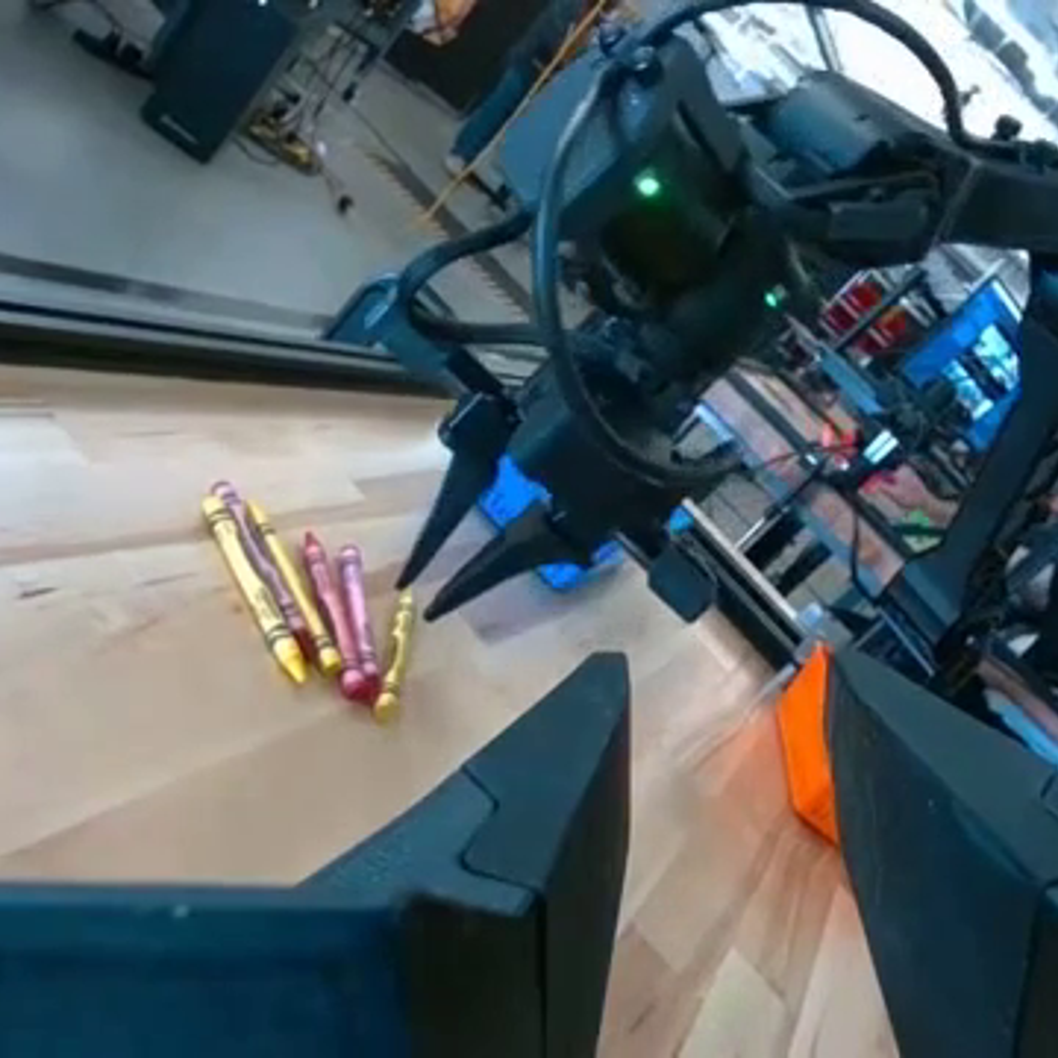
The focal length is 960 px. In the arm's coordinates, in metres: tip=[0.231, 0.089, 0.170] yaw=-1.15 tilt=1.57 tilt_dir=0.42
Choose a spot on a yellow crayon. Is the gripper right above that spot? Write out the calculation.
Yellow crayon: pixel (283, 648)
Spot straight below the gripper: below the picture
Error right in the picture: about -0.042 m
Error up in the picture: about 0.218 m
Picture right, in the arm's axes = (cos(yaw), sin(yaw)) = (cos(-1.15), sin(-1.15)) = (0.408, -0.913)
Picture up, in the arm's axes = (-sin(yaw), cos(yaw)) = (0.913, 0.408)
Move = error right * picture right + error up * picture up = -0.042 * (0.408, -0.913) + 0.218 * (0.913, 0.408) = (0.182, 0.127) m
Target = tip + move = (0.231, 0.089) + (0.182, 0.127) = (0.413, 0.216) m
Length of the move = sqrt(0.182^2 + 0.127^2) = 0.222 m
Lined up (within 0.02 m)? 0.222 >= 0.02, so no
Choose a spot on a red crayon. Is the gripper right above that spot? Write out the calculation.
Red crayon: pixel (310, 548)
Spot straight below the gripper: below the picture
Error right in the picture: about -0.061 m
Error up in the picture: about 0.286 m
Picture right, in the arm's axes = (cos(yaw), sin(yaw)) = (cos(-1.15), sin(-1.15)) = (0.408, -0.913)
Picture up, in the arm's axes = (-sin(yaw), cos(yaw)) = (0.913, 0.408)
Move = error right * picture right + error up * picture up = -0.061 * (0.408, -0.913) + 0.286 * (0.913, 0.408) = (0.236, 0.172) m
Target = tip + move = (0.231, 0.089) + (0.236, 0.172) = (0.467, 0.261) m
Length of the move = sqrt(0.236^2 + 0.172^2) = 0.292 m
Lined up (within 0.02 m)? 0.292 >= 0.02, so no
